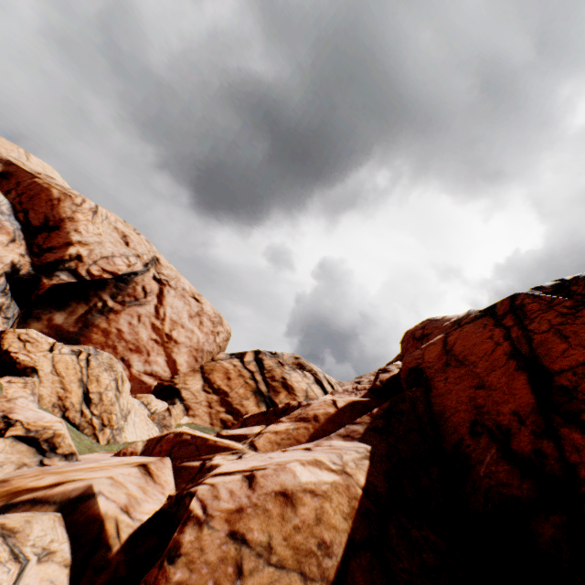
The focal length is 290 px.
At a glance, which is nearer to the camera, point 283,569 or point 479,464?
point 283,569

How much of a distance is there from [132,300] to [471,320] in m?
31.8

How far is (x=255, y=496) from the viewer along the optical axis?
6.46 meters

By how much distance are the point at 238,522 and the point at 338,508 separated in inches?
97.3

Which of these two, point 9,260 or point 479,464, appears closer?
point 479,464

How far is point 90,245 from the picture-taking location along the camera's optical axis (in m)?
27.7

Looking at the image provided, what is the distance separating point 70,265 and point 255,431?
23.4 m

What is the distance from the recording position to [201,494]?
639 cm

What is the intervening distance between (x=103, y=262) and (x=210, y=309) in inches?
573

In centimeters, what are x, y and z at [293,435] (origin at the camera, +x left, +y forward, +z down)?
(-6, 1318, 645)

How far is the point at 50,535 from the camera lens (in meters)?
6.58

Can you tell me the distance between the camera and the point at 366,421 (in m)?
11.5

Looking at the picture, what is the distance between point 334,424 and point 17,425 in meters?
12.7

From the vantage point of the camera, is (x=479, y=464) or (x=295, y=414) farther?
(x=295, y=414)

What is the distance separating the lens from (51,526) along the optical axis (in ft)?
22.3

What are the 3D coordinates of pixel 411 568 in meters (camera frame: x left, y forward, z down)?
(-2.88, 7.07, 6.66)

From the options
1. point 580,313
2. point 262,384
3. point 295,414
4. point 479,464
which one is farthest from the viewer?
point 262,384

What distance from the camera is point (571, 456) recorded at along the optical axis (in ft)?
26.7

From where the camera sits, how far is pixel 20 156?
3175 cm

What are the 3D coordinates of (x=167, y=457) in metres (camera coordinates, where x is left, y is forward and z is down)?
(5.24, 12.27, 6.92)

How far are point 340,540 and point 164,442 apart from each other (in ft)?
32.3

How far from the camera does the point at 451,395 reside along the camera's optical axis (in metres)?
12.1

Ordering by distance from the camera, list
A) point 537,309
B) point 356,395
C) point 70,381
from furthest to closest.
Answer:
point 356,395, point 70,381, point 537,309
